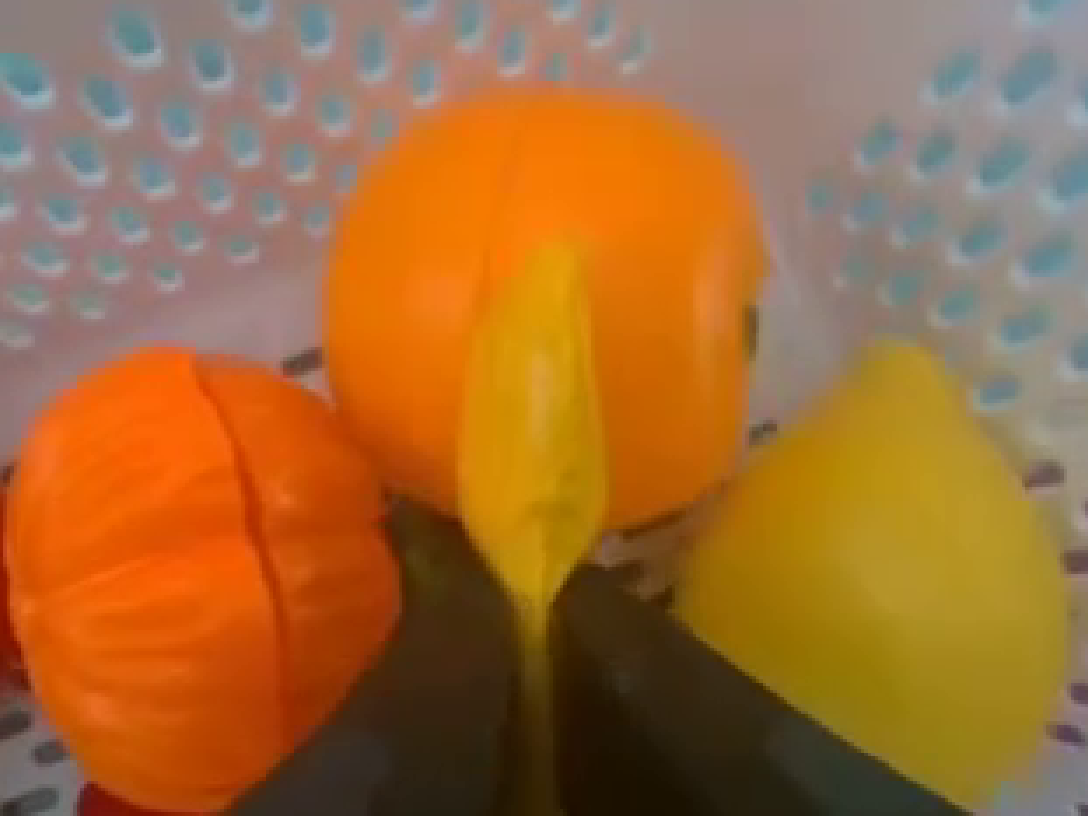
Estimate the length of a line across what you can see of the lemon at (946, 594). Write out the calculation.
Physical size ≈ 4.2 cm
Opposite edges: (757, 452), (1064, 683)
Size in the image = √((1064 - 757)² + (683 - 452)²) = 384 px
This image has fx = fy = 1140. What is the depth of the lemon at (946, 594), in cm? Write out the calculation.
Depth = focal length × physical size / size in the image = 1140 × 4.2 / 384 = 12.5 cm
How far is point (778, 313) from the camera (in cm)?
16.3
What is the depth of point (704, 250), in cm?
11.4
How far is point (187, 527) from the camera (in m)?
0.108
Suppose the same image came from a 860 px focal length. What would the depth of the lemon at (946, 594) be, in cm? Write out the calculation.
Depth = focal length × physical size / size in the image = 860 × 4.2 / 384 = 9.4 cm
